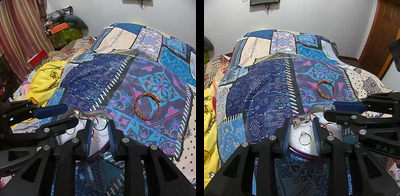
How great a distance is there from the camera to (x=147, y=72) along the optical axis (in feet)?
0.684

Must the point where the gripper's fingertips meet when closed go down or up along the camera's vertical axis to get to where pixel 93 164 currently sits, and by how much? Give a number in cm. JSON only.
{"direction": "down", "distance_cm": 7.1}

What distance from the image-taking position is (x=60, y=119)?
15.6 centimetres

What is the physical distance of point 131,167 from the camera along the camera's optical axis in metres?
0.047

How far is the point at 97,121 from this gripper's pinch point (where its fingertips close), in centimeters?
1.5

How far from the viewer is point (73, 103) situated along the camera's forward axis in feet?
0.689

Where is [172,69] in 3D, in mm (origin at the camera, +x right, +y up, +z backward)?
(344, 132, -313)

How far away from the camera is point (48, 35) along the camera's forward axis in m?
1.196

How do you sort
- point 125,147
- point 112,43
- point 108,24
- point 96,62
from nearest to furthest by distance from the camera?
1. point 125,147
2. point 96,62
3. point 112,43
4. point 108,24

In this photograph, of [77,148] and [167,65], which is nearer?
[77,148]

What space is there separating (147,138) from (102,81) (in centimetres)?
16.6

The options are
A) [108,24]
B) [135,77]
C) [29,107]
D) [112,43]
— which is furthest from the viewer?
[108,24]

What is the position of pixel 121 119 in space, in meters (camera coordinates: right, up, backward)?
(0.044, -0.040, -0.171)

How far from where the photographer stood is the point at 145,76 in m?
0.205

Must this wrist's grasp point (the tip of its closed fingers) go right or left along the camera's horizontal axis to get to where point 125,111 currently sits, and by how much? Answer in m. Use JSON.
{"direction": "right", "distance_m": 0.053}

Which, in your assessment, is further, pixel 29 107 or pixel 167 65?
pixel 167 65

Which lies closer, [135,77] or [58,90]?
[135,77]

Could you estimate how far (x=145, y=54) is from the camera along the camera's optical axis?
1.043 ft

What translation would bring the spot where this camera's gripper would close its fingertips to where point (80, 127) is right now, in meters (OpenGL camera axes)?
(-0.030, -0.009, -0.016)

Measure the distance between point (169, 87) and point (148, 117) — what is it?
97 mm

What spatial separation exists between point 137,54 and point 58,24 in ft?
4.838

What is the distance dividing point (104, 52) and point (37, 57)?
3.160 ft

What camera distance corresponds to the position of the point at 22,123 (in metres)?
0.364

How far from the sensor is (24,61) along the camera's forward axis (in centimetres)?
118.3

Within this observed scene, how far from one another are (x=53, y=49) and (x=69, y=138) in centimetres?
186.1

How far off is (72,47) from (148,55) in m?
0.904

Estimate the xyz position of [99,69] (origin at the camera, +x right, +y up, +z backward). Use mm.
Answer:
(3, 79, -248)
